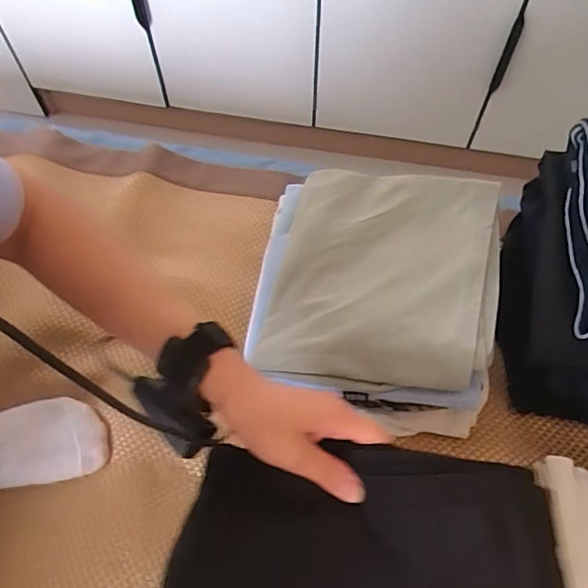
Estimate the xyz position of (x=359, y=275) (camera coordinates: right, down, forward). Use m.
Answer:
(0.067, -0.019, 0.500)

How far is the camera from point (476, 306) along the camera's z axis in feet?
1.44

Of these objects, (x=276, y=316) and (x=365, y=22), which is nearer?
(x=276, y=316)

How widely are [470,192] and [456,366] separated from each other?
21.8 cm

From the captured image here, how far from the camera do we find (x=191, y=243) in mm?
601

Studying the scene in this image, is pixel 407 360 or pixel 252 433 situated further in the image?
pixel 407 360

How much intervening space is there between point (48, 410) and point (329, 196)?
38.1cm

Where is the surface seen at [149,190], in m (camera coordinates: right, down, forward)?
(-0.188, -0.135, 0.644)

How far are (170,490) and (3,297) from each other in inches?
10.89

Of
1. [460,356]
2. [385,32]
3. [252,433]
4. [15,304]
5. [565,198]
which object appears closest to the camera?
[252,433]

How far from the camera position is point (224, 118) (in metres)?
1.35

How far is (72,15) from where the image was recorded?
1299mm

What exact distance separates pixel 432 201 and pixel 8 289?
469mm

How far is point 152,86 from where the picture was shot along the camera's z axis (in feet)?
4.52

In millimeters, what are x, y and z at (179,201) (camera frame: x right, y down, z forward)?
(-148, -120, 641)

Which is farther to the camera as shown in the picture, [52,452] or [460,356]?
[52,452]

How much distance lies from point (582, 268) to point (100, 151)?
1.924 ft

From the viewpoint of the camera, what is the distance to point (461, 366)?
16.21 inches

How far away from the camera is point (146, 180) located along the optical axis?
0.65 m

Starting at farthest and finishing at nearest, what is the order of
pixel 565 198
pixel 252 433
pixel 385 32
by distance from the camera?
pixel 385 32, pixel 565 198, pixel 252 433

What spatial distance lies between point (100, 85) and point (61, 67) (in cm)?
11.4

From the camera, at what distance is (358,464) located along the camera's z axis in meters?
0.32

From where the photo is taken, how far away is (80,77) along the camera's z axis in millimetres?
1390
